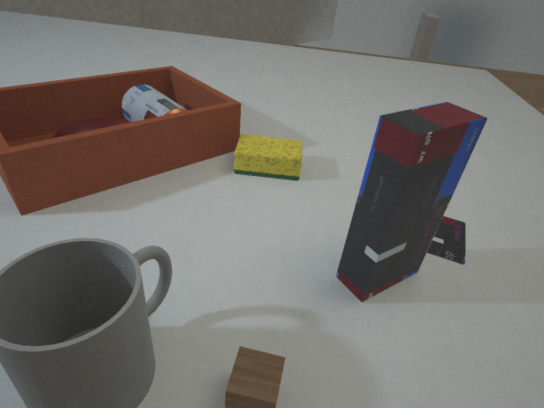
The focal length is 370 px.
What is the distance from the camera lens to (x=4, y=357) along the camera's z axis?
18.9 cm

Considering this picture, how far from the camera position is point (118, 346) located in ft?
0.691

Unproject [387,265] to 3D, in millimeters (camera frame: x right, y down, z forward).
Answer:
(105, 56, 337)

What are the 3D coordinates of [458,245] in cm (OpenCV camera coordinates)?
(21.7, 4.9, 43.3)

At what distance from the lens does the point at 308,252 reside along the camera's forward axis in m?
0.401

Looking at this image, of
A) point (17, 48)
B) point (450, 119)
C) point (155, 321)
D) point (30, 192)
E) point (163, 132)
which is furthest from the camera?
point (17, 48)

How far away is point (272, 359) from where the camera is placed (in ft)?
0.846

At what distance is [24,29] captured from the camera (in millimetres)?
1059

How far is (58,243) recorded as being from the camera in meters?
0.243

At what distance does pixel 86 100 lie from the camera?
22.54 inches

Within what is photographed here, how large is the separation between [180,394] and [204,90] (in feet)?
1.452

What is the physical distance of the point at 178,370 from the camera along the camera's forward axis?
280mm

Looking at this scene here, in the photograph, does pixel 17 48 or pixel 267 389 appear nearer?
pixel 267 389

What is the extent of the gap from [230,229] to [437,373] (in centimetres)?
24.2

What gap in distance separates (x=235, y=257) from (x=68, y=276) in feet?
0.535

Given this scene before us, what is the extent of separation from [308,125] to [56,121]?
0.410 meters

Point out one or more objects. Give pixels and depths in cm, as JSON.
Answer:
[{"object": "box", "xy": [405, 193], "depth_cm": 28.3}, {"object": "sponge", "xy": [268, 157], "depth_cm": 50.0}, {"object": "block", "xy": [253, 386], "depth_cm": 24.1}, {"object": "mug", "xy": [68, 310], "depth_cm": 27.5}]
